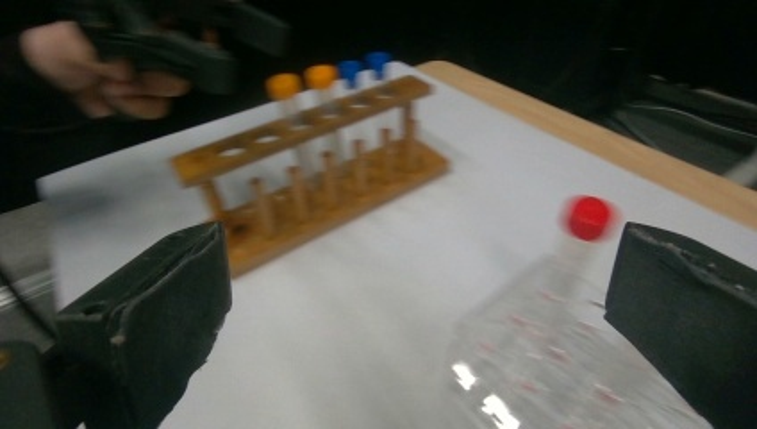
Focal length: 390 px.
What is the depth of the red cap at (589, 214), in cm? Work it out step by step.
True span: about 2.0 cm
Opposite edges: (589, 197), (589, 240)
Apparent span = 240 - 197 = 43 px
Depth = focal length * true span / apparent span = 390 * 2.0 / 43 = 18.1 cm
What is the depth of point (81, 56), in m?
0.258
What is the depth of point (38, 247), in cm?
127.2
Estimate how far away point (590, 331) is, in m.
0.193
